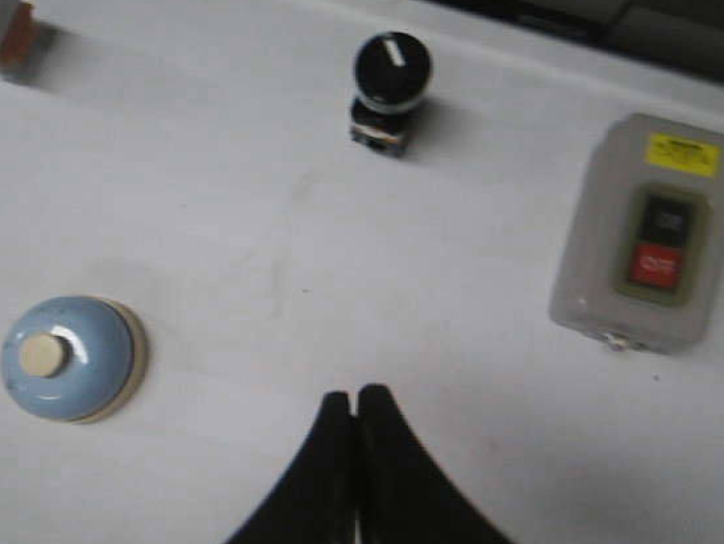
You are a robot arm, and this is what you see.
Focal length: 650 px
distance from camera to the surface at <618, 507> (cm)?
32cm
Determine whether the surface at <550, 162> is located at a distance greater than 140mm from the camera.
yes
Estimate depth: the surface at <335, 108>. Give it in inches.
14in
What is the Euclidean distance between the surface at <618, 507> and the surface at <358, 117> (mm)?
226mm
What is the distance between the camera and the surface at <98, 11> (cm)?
36cm
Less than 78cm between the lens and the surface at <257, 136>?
yes
